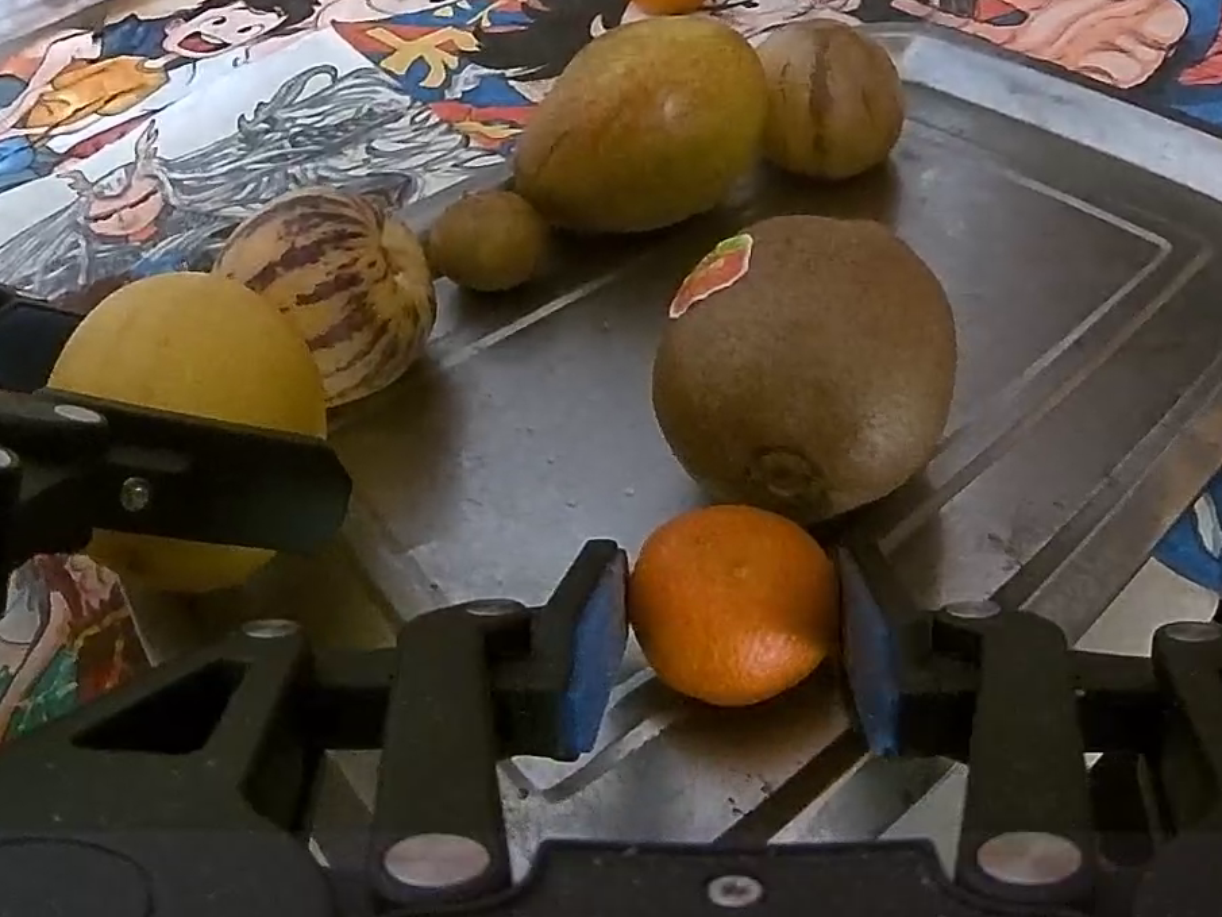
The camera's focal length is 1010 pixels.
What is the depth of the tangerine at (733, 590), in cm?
14.9
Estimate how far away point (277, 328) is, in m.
0.17
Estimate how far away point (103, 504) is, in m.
0.11
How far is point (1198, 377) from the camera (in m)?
0.21
